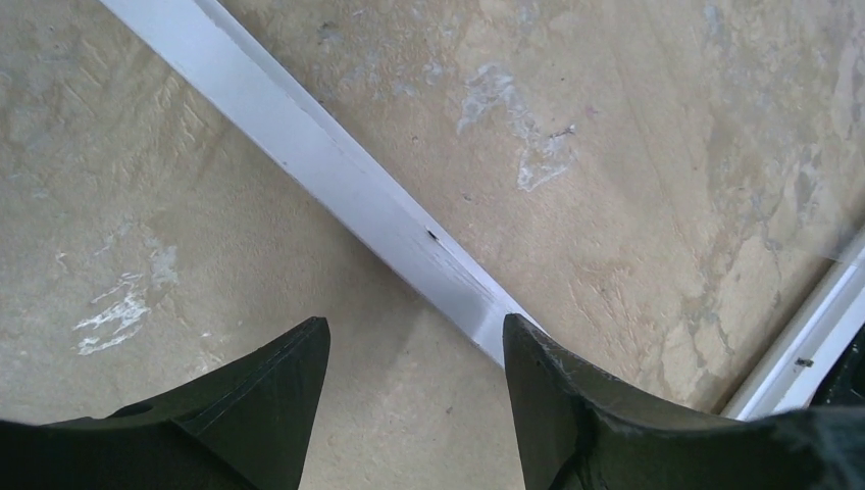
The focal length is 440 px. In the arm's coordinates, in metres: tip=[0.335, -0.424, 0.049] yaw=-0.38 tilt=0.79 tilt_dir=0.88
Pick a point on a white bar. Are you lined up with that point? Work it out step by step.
White bar: at (779, 387)
Where the gripper would land if lowered straight down: (396, 303)
Error right in the picture: about 0.201 m
Error up in the picture: about -0.055 m
Picture right, in the arm's axes = (cos(yaw), sin(yaw)) = (cos(-0.38), sin(-0.38)) = (0.929, -0.371)
Picture up, in the arm's axes = (-sin(yaw), cos(yaw)) = (0.371, 0.929)
Move = error right * picture right + error up * picture up = 0.201 * (0.929, -0.371) + (-0.055) * (0.371, 0.929) = (0.166, -0.126) m
New position = tip + move = (0.335, -0.424) + (0.166, -0.126) = (0.501, -0.550) m
Length of the move = sqrt(0.166^2 + (-0.126)^2) = 0.208 m
Lined up (within 0.02 m)? 0.208 >= 0.02, so no
